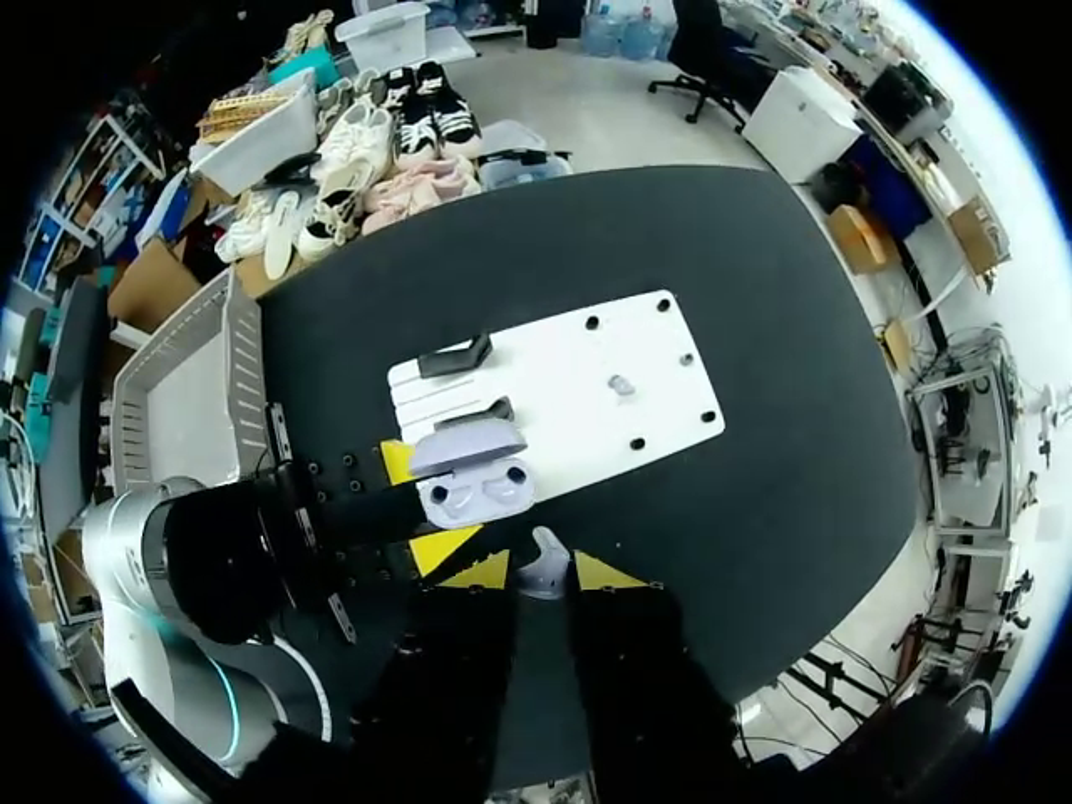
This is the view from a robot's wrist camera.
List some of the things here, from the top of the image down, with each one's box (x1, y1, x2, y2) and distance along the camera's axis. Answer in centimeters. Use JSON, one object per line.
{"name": "pink shoe", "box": [362, 176, 442, 236], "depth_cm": 53.0}
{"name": "white sneaker", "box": [263, 191, 300, 280], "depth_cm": 57.3}
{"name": "white rectangular board", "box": [389, 290, 725, 501], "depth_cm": 32.1}

